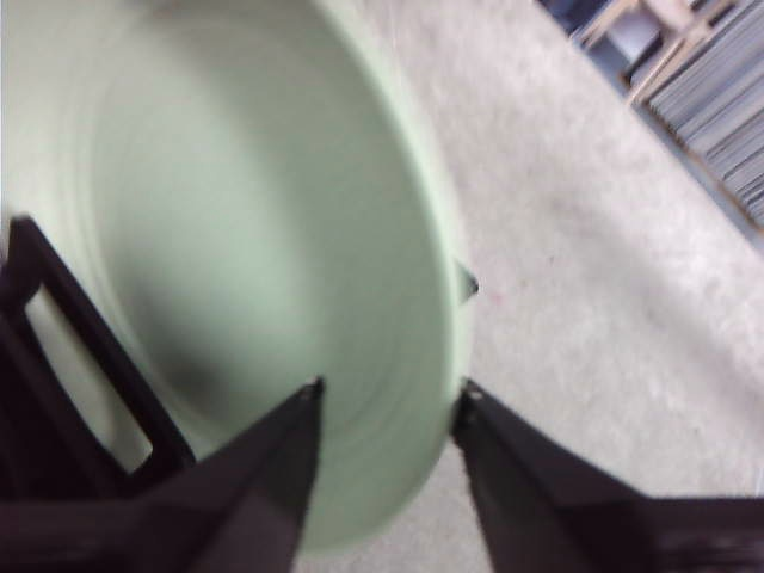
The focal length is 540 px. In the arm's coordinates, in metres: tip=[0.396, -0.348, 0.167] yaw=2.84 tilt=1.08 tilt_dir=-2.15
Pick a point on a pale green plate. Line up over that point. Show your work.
Pale green plate: pixel (219, 158)
Spot straight below the gripper: (324, 455)
Offset right in the picture ≈ -0.053 m
Offset up in the picture ≈ 0.092 m
Picture right, in the arm's axes = (cos(yaw), sin(yaw)) = (cos(2.84), sin(2.84)) = (-0.955, 0.297)
Picture up, in the arm's axes = (-sin(yaw), cos(yaw)) = (-0.297, -0.955)
Move = offset right × picture right + offset up × picture up = -0.053 × (-0.955, 0.297) + 0.092 × (-0.297, -0.955) = (0.023, -0.104) m
Goal = tip + move = (0.396, -0.348) + (0.023, -0.104) = (0.419, -0.452) m
Distance to move = √(0.023² + (-0.104)²) = 0.107 m
Lined up to begin with (within 0.02 m)? 0.107 ≥ 0.02, so no
